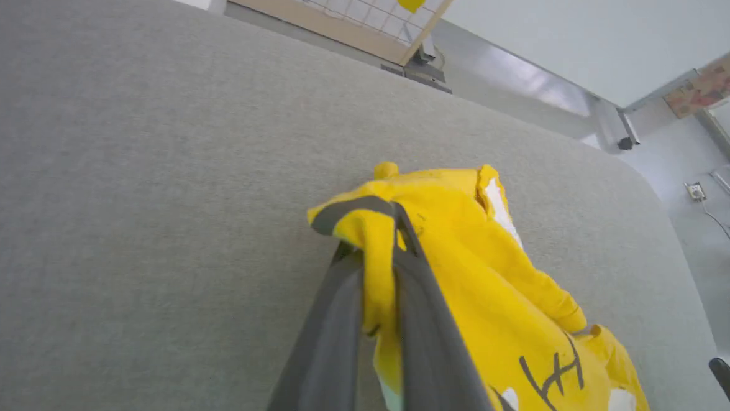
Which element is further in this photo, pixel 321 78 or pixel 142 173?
pixel 321 78

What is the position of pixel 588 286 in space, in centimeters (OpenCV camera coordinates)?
(22.2, 8.1, 29.5)

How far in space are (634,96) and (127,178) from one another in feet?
5.991

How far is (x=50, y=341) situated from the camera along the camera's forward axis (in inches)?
4.66

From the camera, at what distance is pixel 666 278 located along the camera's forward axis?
15.46 inches

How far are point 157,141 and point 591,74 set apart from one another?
1513 millimetres

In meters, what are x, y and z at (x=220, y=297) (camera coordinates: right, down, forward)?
(-0.071, 0.045, 0.151)

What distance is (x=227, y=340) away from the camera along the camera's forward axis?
0.479ft

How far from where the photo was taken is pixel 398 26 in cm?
74.1

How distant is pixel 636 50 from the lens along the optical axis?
1048 mm

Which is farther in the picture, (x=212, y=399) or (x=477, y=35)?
(x=477, y=35)

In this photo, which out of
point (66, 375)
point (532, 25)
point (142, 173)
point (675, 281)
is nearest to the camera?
point (66, 375)

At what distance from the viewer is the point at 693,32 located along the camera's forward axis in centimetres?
96.2

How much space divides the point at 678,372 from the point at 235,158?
512 millimetres

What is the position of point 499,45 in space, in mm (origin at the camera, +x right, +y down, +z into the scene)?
(474, -564, 1024)

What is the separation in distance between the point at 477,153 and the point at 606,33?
1.146 metres

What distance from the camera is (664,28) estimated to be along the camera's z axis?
955 mm

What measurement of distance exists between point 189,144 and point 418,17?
73.2 cm

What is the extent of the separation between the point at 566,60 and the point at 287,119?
4.283 ft

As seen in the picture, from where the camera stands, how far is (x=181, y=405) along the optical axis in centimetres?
13.0

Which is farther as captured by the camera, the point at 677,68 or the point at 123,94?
the point at 677,68

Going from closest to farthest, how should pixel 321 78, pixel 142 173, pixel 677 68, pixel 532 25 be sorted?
pixel 142 173
pixel 321 78
pixel 532 25
pixel 677 68

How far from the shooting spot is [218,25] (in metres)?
0.215
